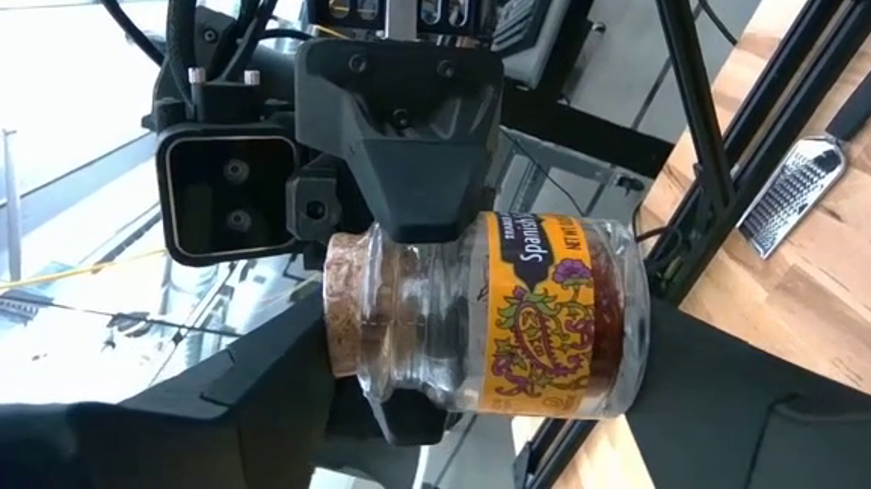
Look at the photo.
The estimated length of the yellow label @ (541, 278) is 37 mm.
The estimated length of the cork-topped jar is 57 mm.
The cork-topped jar is approximately 37 mm in width.
To fit around the yellow label @ (541, 278), the fingers should spread 18 mm.
The distance from the camera to the grater @ (809, 171) is 432 mm.
